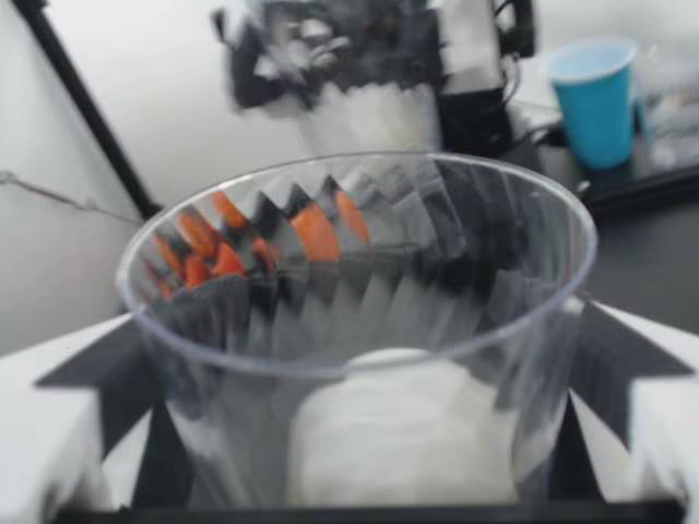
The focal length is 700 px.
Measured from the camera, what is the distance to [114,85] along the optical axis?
0.833 m

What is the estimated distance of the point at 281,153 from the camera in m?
0.934

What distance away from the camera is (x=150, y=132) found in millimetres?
874

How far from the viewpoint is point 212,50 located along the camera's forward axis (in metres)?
0.841

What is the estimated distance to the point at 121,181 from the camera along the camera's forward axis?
884 millimetres

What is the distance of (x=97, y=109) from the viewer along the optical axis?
837 mm

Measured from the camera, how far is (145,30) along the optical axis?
2.643 ft

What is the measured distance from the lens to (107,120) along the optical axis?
2.806ft

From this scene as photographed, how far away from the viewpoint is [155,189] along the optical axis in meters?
0.915
